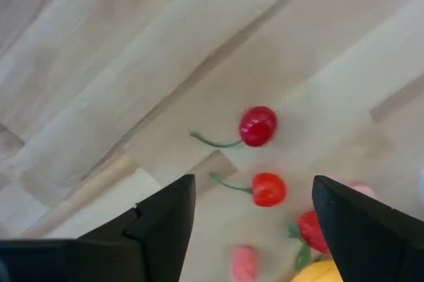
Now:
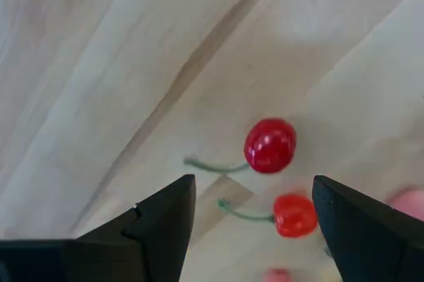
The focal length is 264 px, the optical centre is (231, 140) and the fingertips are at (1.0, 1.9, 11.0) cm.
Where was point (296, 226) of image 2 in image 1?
[268, 197]
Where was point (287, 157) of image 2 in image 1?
[270, 136]
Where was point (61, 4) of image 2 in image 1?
[129, 2]
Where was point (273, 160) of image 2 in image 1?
[259, 137]
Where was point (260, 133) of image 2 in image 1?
[252, 116]
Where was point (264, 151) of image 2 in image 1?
[253, 129]
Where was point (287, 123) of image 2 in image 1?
[272, 112]
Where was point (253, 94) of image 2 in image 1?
[250, 88]
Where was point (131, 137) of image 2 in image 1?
[153, 108]
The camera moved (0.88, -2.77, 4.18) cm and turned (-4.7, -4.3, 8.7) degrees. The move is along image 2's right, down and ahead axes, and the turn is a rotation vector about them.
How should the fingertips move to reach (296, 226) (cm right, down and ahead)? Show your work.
Same point in image 1: (268, 197)
Lens distortion: small
With the camera's turn undone = (268, 197) rotated by (4.7, 4.3, -8.7) degrees = (294, 168)
Parallax in y = 168 - 226 = -58 px
Pixels from centre = 168 - 140 = 28 px
Depth = (focal length × move down - pixels from centre × move ahead) / parallax = (264 × (-2.77) - 28 × 4.18) / (-58) = (-731.28 - 117.04) / (-58) = -848.32 / (-58) = 14.6 cm
Right of the camera = (x - centre x) × depth / focal length = (296 - 231) × 14.6 / 264 = 3.6 cm
Down from the camera = (y - centre y) × depth / focal length = (226 - 140) × 14.6 / 264 = 4.8 cm
Offset = (right, down, depth) - fingertips = (3.6, 4.8, 14.6) - (1.0, 1.9, 11.0) = (2.6, 2.9, 3.6) cm
Would closing now pinch that exact spot? no
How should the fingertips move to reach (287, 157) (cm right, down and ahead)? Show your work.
Same point in image 1: (270, 136)
Lens distortion: small
With the camera's turn undone = (270, 136) rotated by (4.7, 4.3, -8.7) degrees = (288, 107)
Parallax in y = 107 - 157 = -50 px
Pixels from centre = 107 - 140 = -33 px
Depth = (focal length × move down - pixels from centre × move ahead) / parallax = (264 × (-2.77) - (-33) × 4.18) / (-50) = (-731.28 - (-137.94)) / (-50) = -593.34 / (-50) = 11.9 cm
Right of the camera = (x - centre x) × depth / focal length = (287 - 231) × 11.9 / 264 = 2.5 cm
Down from the camera = (y - centre y) × depth / focal length = (157 - 140) × 11.9 / 264 = 0.8 cm
Offset = (right, down, depth) - fingertips = (2.5, 0.8, 11.9) - (1.0, 1.9, 11.0) = (1.5, -1.1, 0.9) cm
Would closing now pinch that exact spot? maybe
